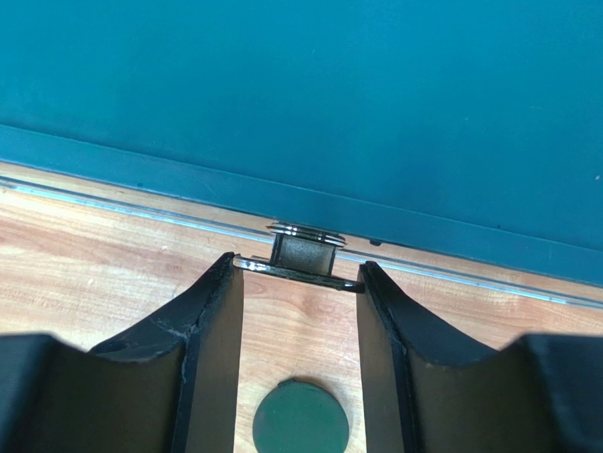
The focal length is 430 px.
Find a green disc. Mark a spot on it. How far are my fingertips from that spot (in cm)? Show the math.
Where the fingertips would meet: at (303, 270), depth ≈ 14.9 cm
Green disc: at (300, 429), depth ≈ 23.5 cm
Ahead = object depth - fingertip depth = 23.5 - 14.9 = 8.6 cm
Right of the fingertips ≈ -0.2 cm
Down from the fingertips ≈ 9.7 cm
Straight-line distance = sqrt(ahead^2 + right^2 + down^2) = sqrt(8.6^2 + (-0.2)^2 + 9.7^2) = 13.0 cm
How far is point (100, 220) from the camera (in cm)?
24.9
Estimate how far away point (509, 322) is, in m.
0.256
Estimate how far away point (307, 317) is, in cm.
25.0
